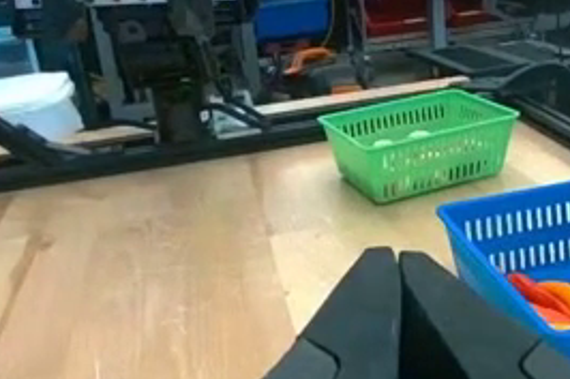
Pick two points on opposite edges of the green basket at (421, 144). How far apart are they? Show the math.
True size ≈ 15.5 cm
Opposite edges: (337, 162), (511, 126)
Apparent size = sqrt((511 - 337)^2 + (162 - 126)^2) = 178 px
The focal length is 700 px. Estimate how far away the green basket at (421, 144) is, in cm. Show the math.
Distance from the camera = focal length * true size / apparent size = 700 * 15.5 / 178 = 61.0 cm
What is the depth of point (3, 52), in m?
2.56
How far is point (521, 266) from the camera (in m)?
0.45
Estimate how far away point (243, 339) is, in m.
0.42
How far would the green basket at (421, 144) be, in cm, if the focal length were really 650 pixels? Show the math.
Distance from the camera = focal length * true size / apparent size = 650 * 15.5 / 178 = 56.6 cm
